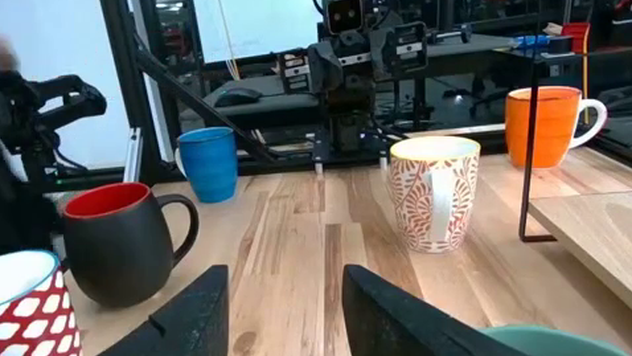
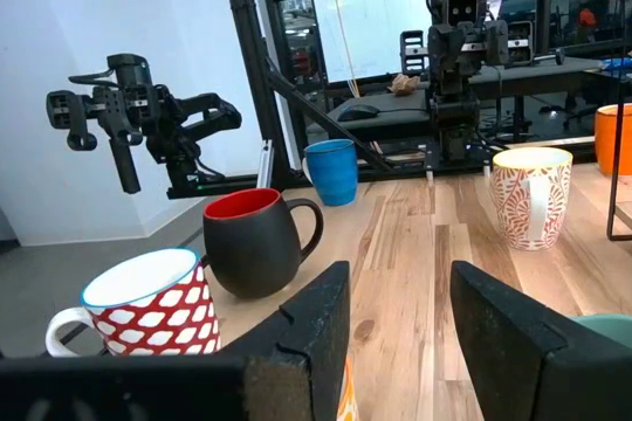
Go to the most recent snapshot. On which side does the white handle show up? left
